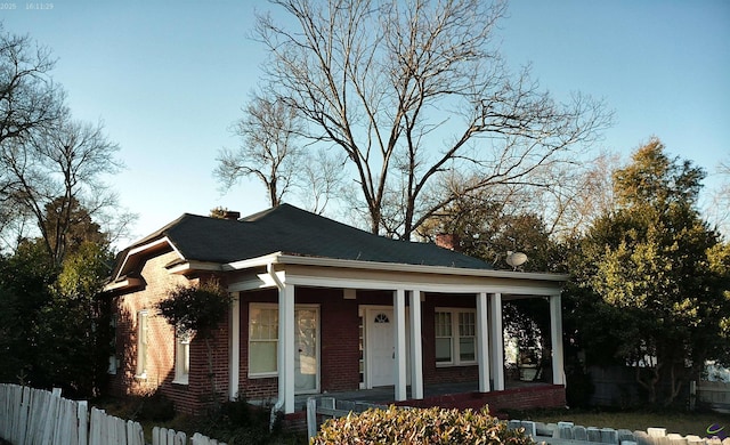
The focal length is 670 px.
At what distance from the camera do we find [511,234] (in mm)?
33812

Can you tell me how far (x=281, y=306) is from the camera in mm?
12680

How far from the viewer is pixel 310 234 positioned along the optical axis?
1838cm

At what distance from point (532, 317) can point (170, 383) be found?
11.5 m

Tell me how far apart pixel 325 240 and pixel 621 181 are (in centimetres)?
2698

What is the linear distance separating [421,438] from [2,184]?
114ft

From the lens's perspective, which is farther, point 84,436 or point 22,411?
point 22,411

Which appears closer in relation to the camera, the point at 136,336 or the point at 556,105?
the point at 136,336

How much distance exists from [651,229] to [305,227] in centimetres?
923

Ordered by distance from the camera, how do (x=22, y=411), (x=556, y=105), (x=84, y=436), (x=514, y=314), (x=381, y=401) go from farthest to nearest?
(x=556, y=105) > (x=514, y=314) > (x=381, y=401) > (x=22, y=411) > (x=84, y=436)

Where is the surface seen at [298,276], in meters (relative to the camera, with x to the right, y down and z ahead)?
(-1.29, 1.05, 12.92)

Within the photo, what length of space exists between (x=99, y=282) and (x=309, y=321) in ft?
22.4

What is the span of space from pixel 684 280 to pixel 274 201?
89.2ft

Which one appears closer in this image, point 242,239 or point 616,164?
point 242,239

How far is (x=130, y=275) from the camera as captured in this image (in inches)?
682

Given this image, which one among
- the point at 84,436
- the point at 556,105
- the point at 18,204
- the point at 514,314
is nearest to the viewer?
the point at 84,436

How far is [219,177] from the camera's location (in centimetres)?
4009

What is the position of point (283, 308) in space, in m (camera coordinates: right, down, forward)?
(-1.54, 1.63, 12.62)

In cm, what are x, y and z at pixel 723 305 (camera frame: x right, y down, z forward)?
(871, 201, 1622)

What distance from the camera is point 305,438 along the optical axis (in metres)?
12.0

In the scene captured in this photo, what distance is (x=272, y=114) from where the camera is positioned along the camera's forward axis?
38.1 metres

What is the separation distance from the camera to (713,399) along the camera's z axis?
57.5 ft

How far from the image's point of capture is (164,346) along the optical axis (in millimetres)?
15711
